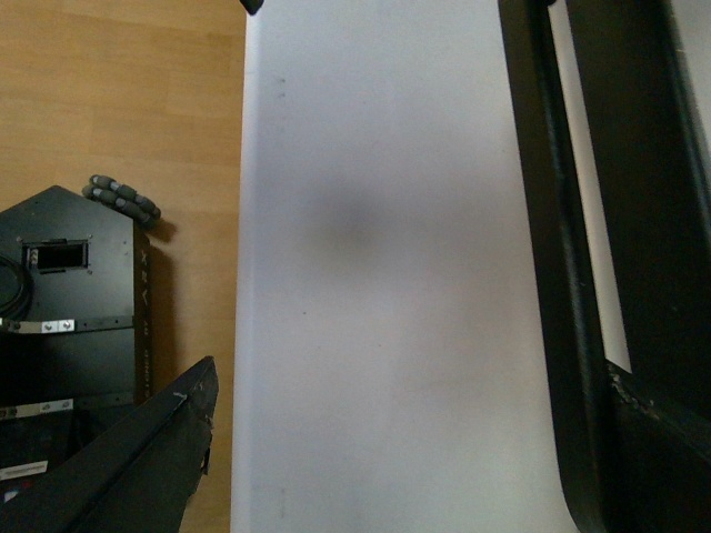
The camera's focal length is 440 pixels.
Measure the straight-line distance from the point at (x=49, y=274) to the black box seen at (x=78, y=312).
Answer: About 8.8 centimetres
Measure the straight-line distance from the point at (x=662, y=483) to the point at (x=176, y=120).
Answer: About 114.2 centimetres
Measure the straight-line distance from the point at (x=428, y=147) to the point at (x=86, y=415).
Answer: About 75.7 centimetres
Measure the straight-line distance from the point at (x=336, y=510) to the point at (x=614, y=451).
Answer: About 18.1 centimetres
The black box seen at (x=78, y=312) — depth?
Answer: About 78.1 centimetres
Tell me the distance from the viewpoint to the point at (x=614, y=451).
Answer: About 8.5 centimetres
